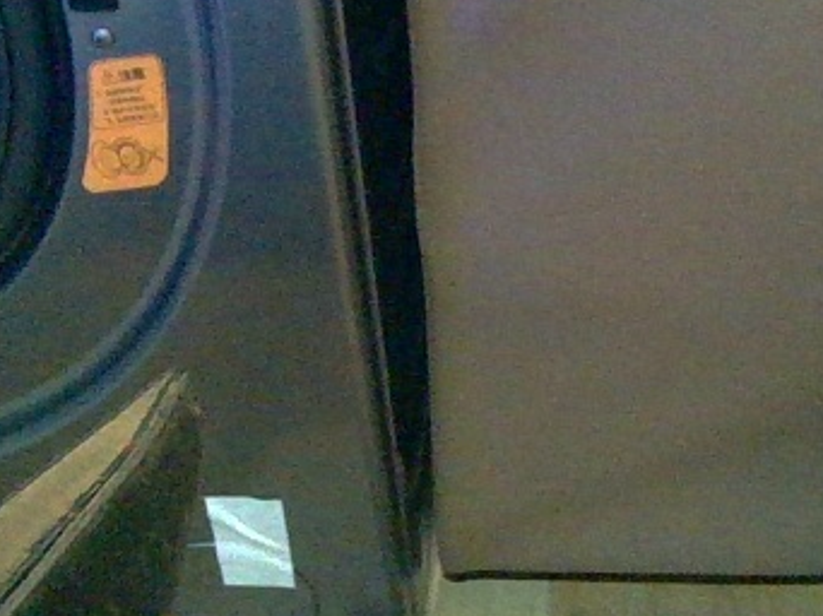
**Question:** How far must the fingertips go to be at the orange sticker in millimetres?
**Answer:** 341 mm

